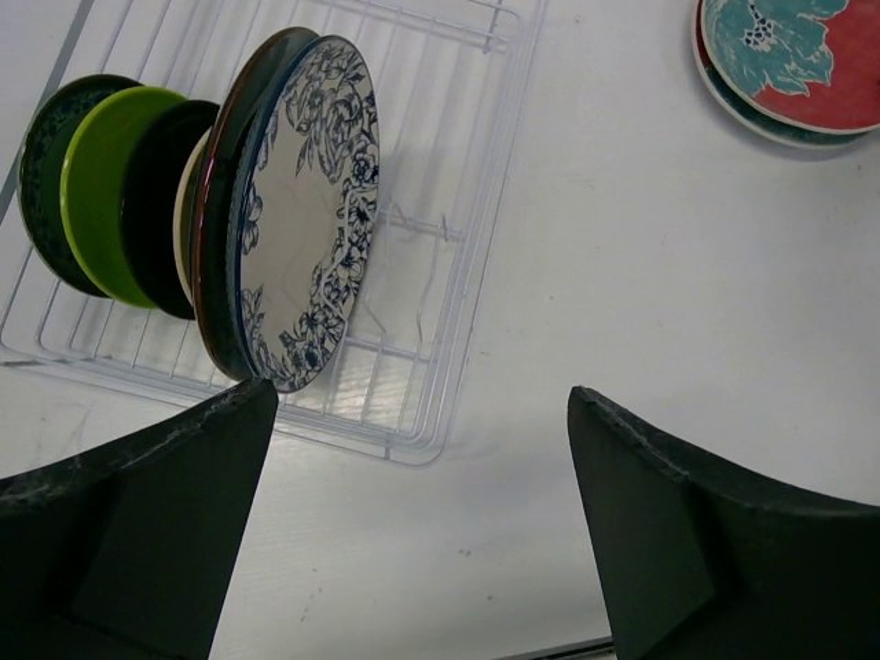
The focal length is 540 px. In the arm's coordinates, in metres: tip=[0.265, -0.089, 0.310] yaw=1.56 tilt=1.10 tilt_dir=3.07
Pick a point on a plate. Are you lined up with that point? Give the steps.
Plate: pixel (52, 127)
Where the gripper would land if lowered vertically: (392, 432)
Gap right in the picture: about -0.207 m
Gap up in the picture: about 0.168 m
Picture right, in the arm's axes = (cos(yaw), sin(yaw)) = (cos(1.56), sin(1.56)) = (0.011, 1.000)
Picture up, in the arm's axes = (-sin(yaw), cos(yaw)) = (-1.000, 0.011)
Move = gap right * picture right + gap up * picture up = -0.207 * (0.011, 1.000) + 0.168 * (-1.000, 0.011) = (-0.170, -0.205) m
New position = tip + move = (0.265, -0.089) + (-0.170, -0.205) = (0.095, -0.294) m
Distance to move = sqrt((-0.170)^2 + (-0.205)^2) = 0.266 m
Lined up (within 0.02 m)? 0.266 >= 0.02, so no
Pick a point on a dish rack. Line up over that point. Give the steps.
Dish rack: pixel (450, 62)
Where the gripper would land if lowered vertically: (392, 432)
Gap right in the picture: about 0.043 m
Gap up in the picture: about 0.335 m
Picture right, in the arm's axes = (cos(yaw), sin(yaw)) = (cos(1.56), sin(1.56)) = (0.011, 1.000)
Picture up, in the arm's axes = (-sin(yaw), cos(yaw)) = (-1.000, 0.011)
Move = gap right * picture right + gap up * picture up = 0.043 * (0.011, 1.000) + 0.335 * (-1.000, 0.011) = (-0.335, 0.047) m
New position = tip + move = (0.265, -0.089) + (-0.335, 0.047) = (-0.070, -0.042) m
Distance to move = sqrt((-0.335)^2 + 0.047^2) = 0.338 m
Lined up already (within 0.02 m)? 0.338 >= 0.02, so no
